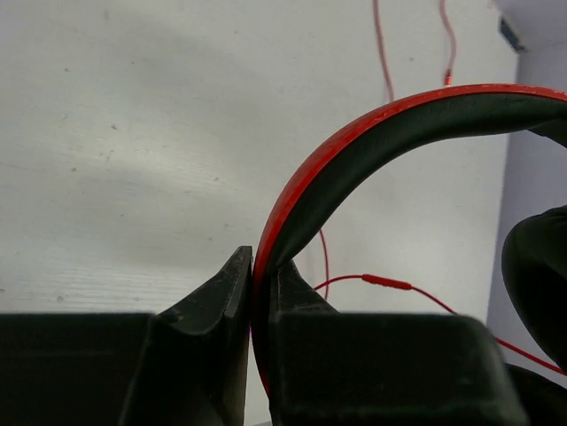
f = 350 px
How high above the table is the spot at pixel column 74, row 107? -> 0 millimetres.
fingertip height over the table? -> 168 millimetres.
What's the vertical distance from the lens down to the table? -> 289 millimetres.
